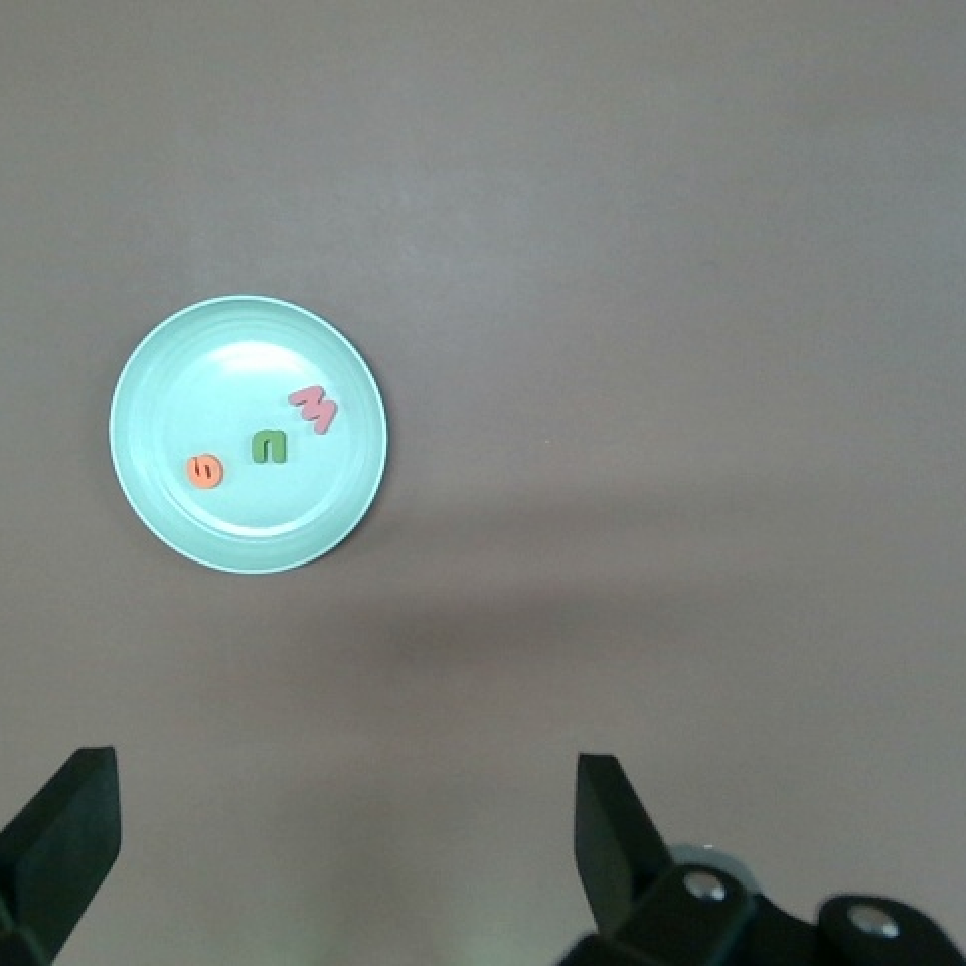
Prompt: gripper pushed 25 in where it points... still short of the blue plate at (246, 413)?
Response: no

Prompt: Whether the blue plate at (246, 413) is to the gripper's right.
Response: no

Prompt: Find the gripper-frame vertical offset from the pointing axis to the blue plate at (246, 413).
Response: 2.6 in up

